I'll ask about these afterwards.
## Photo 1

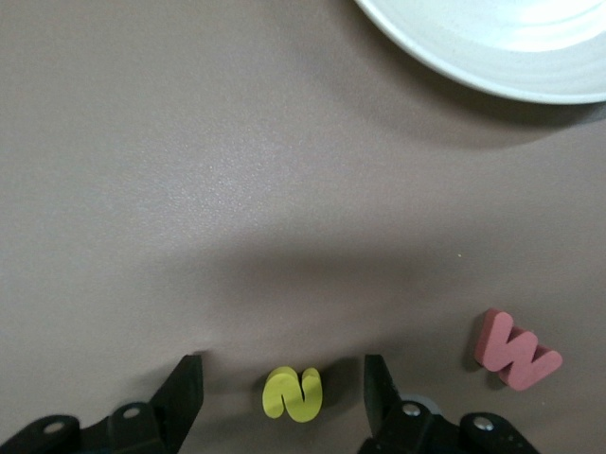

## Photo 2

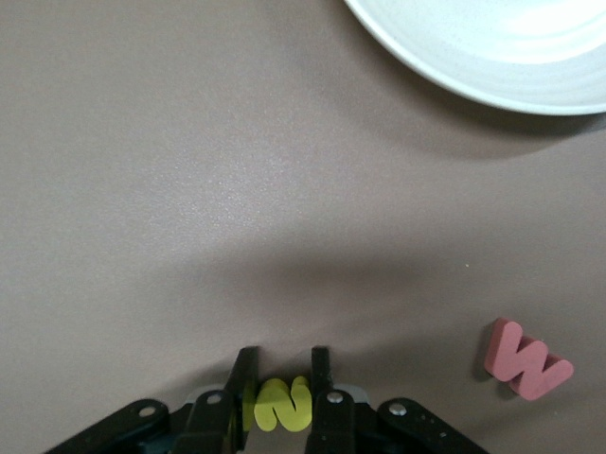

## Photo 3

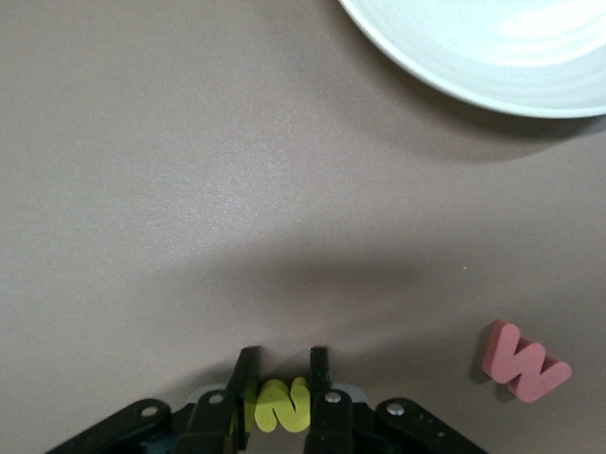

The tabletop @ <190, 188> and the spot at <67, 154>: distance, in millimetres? About 55 millimeters.
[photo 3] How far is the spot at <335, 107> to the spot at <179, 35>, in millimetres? About 74 millimeters.
